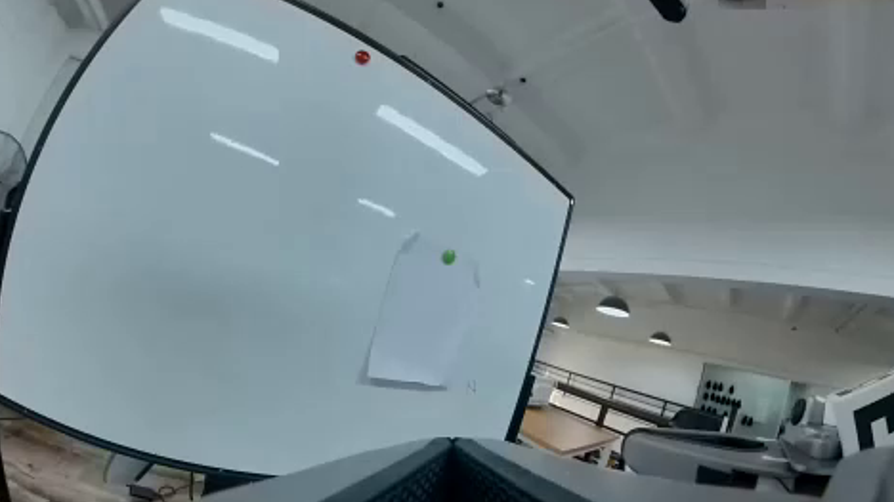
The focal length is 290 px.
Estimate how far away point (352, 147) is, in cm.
46.8
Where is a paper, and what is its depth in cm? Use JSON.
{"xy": [430, 304], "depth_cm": 59.1}
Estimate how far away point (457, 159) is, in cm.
59.8
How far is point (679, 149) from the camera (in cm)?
248.6
